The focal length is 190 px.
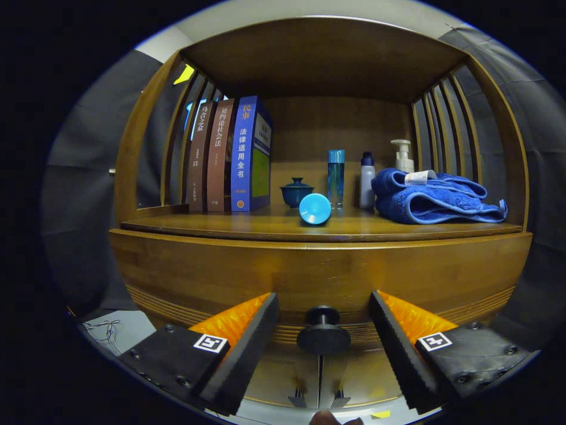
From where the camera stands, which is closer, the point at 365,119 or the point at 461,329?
the point at 461,329

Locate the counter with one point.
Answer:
(272, 227)

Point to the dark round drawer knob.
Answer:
(322,333)

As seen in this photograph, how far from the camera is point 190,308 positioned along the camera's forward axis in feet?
0.534

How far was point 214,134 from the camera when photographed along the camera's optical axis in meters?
0.345

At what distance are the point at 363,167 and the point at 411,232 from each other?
0.275 metres

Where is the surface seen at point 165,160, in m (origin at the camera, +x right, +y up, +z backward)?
(-0.210, 0.102, -0.282)

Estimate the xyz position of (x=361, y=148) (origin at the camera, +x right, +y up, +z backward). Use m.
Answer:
(0.201, 0.200, -0.460)

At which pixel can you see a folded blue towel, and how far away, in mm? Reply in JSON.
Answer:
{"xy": [435, 200], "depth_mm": 164}

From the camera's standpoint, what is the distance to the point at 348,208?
383mm

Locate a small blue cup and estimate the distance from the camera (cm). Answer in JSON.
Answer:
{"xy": [314, 208], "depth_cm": 18.9}

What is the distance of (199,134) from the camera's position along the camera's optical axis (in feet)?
1.114

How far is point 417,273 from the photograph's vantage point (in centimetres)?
12.3

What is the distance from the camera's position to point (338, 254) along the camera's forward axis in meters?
0.132

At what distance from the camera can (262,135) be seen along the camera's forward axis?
406mm

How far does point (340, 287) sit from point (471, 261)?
0.133 metres

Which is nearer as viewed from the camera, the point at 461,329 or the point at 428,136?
the point at 461,329

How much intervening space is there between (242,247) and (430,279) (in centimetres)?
15.9

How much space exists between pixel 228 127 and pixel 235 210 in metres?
0.188

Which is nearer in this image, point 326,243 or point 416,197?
point 326,243

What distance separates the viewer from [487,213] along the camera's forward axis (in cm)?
15.1
